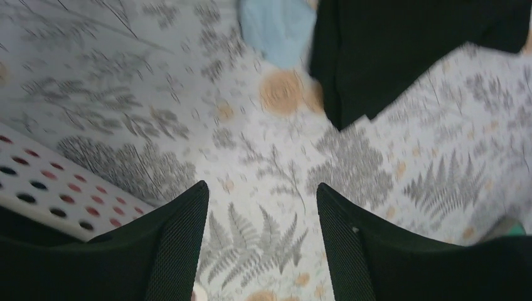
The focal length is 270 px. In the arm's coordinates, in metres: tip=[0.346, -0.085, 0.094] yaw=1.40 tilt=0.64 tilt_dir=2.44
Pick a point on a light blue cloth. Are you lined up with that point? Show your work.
Light blue cloth: pixel (278, 21)
Spot straight below the gripper: (227, 142)
Gap right in the picture ≈ 0.044 m
Gap up in the picture ≈ 0.096 m
Picture right, in the arm's axes = (cos(yaw), sin(yaw)) = (cos(1.40), sin(1.40)) = (0.170, 0.985)
Picture up, in the arm's axes = (-sin(yaw), cos(yaw)) = (-0.985, 0.170)
Move = gap right · picture right + gap up · picture up = 0.044 · (0.170, 0.985) + 0.096 · (-0.985, 0.170) = (-0.087, 0.060) m
Target = tip + move = (0.346, -0.085) + (-0.087, 0.060) = (0.259, -0.025) m
Length of the move = √((-0.087)² + 0.060²) = 0.106 m
Lined up (within 0.02 m)? 0.106 ≥ 0.02, so no
